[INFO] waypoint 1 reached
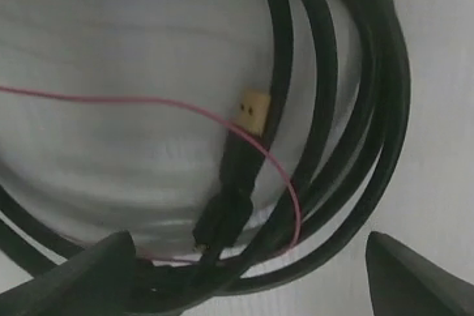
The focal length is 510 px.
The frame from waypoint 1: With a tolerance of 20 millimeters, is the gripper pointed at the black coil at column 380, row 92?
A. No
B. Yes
A
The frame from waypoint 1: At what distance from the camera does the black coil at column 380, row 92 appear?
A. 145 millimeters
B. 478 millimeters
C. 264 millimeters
A
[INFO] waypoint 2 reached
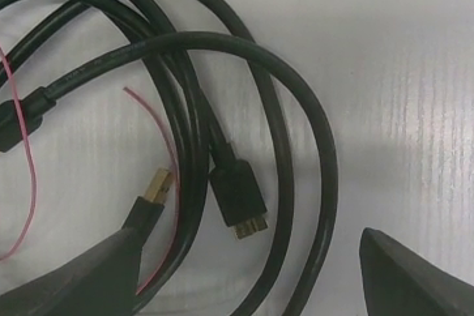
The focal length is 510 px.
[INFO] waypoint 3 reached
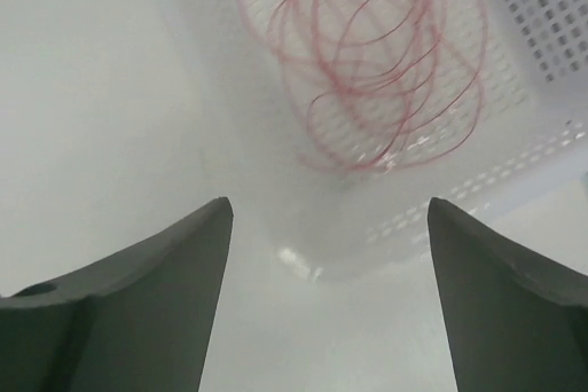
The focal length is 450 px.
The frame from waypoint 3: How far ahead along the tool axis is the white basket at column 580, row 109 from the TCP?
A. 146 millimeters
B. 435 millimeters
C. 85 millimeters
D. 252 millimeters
A
